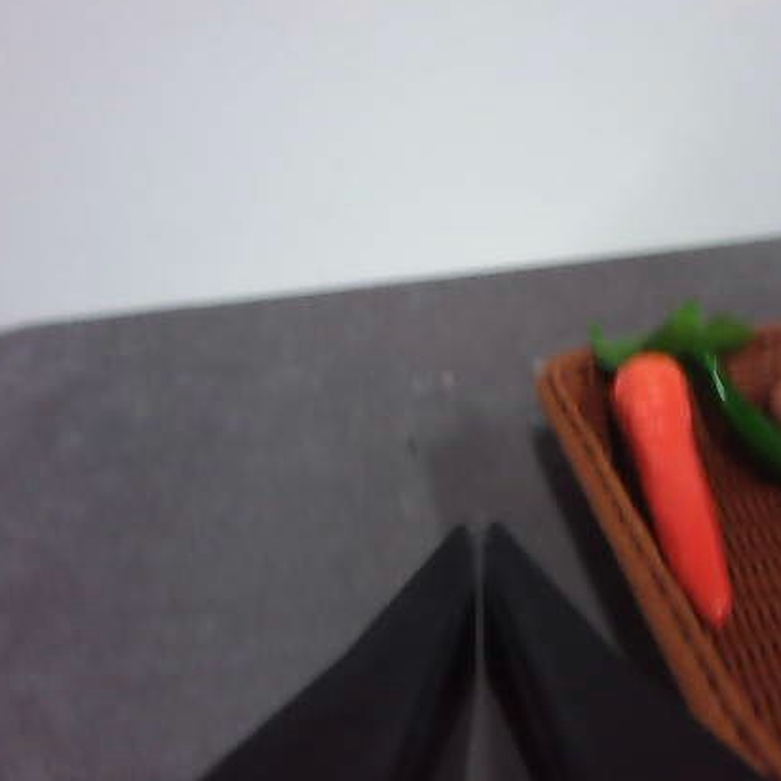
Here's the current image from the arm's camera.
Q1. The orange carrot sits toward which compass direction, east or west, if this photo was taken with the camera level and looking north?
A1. east

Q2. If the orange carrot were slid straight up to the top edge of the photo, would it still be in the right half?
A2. yes

